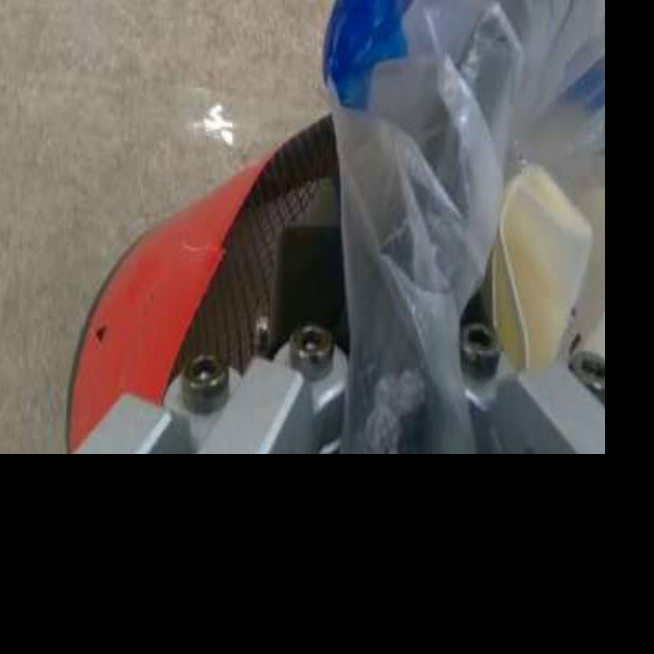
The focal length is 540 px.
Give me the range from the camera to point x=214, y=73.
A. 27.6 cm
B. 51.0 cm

B. 51.0 cm

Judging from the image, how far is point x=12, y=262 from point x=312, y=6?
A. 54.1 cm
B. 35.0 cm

B. 35.0 cm

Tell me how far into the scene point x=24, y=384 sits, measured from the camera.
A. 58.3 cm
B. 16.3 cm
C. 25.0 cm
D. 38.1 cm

D. 38.1 cm

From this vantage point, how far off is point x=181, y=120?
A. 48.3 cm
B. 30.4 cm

A. 48.3 cm

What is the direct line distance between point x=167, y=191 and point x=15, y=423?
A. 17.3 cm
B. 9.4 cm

A. 17.3 cm

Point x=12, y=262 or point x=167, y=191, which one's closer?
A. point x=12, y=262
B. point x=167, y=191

A. point x=12, y=262

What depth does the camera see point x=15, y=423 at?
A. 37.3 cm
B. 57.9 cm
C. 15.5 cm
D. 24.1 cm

A. 37.3 cm

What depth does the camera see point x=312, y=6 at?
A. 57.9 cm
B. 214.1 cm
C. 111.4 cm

A. 57.9 cm

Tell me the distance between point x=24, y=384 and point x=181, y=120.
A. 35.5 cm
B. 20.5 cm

B. 20.5 cm

